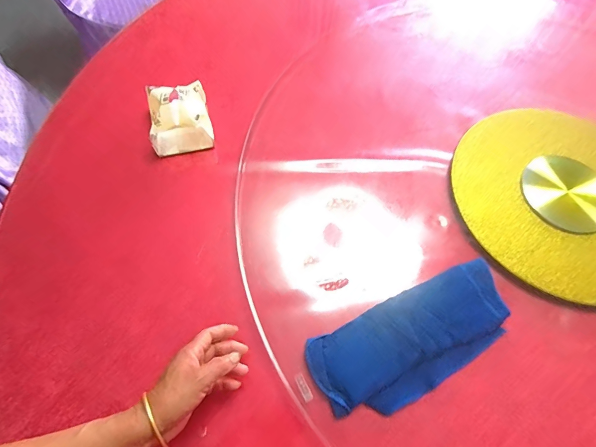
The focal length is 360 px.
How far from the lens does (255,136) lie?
0.642 metres

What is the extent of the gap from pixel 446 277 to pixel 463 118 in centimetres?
33.6

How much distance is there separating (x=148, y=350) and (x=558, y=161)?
719mm

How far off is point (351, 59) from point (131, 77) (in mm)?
431

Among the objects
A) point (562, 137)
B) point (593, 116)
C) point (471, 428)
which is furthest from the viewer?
point (593, 116)

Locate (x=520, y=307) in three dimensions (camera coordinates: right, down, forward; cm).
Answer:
(32.7, 12.3, 53.1)

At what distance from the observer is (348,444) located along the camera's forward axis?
17.75 inches

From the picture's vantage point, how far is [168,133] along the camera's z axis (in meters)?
0.601

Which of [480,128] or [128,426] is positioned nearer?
[128,426]

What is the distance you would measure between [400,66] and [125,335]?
698 millimetres

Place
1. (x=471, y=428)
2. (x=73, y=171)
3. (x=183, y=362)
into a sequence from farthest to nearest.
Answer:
(x=73, y=171)
(x=471, y=428)
(x=183, y=362)

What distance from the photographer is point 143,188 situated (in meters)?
0.593

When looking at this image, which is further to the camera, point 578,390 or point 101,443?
point 578,390

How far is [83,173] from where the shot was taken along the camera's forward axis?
23.11 inches

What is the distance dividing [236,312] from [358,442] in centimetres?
23.2

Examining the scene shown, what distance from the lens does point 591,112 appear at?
0.756 metres

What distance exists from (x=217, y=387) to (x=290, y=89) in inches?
21.08

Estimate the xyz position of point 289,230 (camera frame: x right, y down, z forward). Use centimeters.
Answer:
(-1.3, 1.2, 58.2)

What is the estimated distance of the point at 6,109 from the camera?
1.215 metres

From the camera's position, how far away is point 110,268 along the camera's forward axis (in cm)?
54.6

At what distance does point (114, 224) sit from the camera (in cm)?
57.1

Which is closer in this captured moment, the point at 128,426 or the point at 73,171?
the point at 128,426

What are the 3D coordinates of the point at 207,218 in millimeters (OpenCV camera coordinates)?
(-145, -8, 574)
